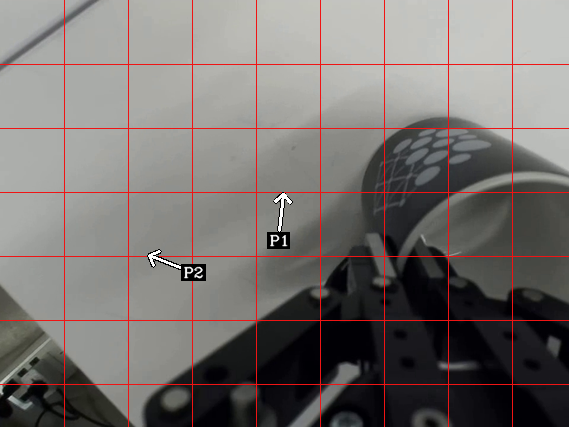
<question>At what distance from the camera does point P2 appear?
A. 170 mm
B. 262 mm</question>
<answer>B</answer>
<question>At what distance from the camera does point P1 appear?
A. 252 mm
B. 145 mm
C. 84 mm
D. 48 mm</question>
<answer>A</answer>
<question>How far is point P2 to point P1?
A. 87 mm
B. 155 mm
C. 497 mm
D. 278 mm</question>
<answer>A</answer>
